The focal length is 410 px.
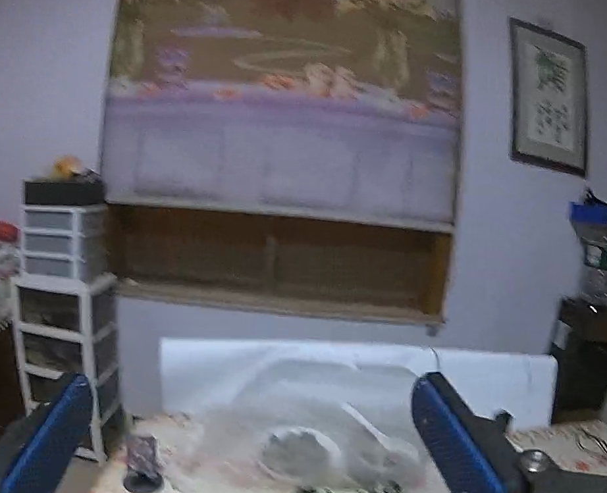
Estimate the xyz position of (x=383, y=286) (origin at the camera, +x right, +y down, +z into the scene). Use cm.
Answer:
(36.7, 18.0, 182.1)

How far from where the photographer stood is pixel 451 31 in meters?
1.553

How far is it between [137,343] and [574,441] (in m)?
1.773

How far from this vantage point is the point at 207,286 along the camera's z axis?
1.832 meters

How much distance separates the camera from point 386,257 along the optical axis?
1.801 meters

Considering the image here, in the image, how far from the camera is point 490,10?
1.539 metres

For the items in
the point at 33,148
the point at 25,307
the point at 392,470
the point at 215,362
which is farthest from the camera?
the point at 33,148

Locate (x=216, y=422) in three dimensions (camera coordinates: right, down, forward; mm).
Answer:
(-162, 343, 724)

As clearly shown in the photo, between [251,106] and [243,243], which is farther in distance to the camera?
[243,243]

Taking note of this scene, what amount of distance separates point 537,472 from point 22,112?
216.0 centimetres

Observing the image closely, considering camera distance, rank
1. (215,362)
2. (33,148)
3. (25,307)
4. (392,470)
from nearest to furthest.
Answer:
(392,470)
(215,362)
(25,307)
(33,148)

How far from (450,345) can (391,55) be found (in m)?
1.308

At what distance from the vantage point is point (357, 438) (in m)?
0.803

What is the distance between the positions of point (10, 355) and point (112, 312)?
534 millimetres

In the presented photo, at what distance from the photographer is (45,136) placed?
1.572 metres

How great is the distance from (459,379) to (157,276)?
1393mm

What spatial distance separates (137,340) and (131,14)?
151.5cm

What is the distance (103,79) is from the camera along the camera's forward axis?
1546 millimetres

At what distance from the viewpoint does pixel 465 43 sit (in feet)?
5.132

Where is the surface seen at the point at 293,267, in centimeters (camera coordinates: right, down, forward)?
(-4.5, 9.4, 180.6)

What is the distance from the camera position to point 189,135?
1589 millimetres

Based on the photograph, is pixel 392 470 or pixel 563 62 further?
pixel 563 62

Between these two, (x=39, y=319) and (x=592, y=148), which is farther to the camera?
(x=592, y=148)
